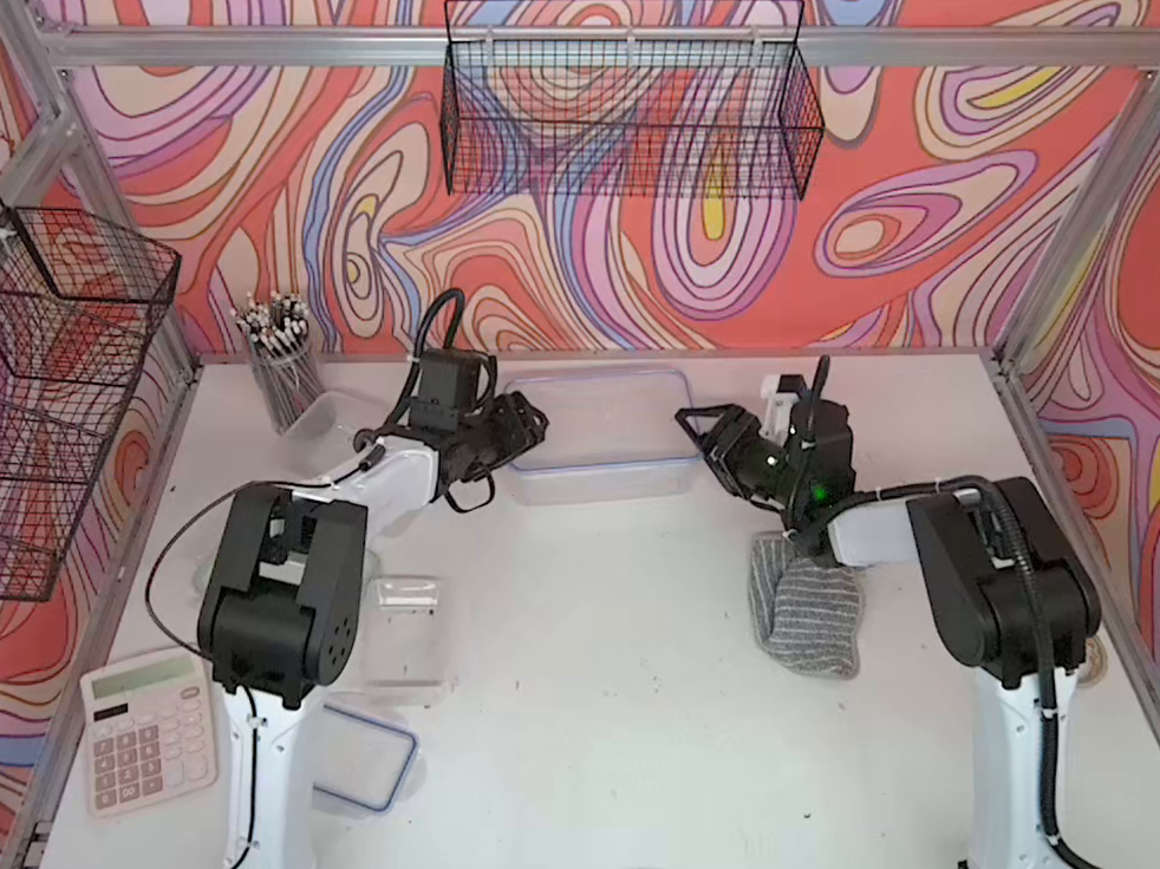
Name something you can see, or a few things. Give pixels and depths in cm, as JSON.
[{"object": "small clear box blue lid", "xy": [401, 652], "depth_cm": 94.9}, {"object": "small blue rimmed lid", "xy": [356, 760], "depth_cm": 87.2}, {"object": "aluminium frame rail", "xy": [60, 45], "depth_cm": 89.4}, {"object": "mesh pen cup", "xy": [277, 327], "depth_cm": 100.7}, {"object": "white calculator", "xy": [145, 729], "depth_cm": 86.3}]
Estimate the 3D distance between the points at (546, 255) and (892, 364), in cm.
52.7
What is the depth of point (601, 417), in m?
1.033
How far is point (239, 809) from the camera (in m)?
0.616
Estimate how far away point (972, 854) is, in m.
0.677
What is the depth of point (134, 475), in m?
1.134
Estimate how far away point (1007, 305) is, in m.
1.211
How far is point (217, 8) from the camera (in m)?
0.896
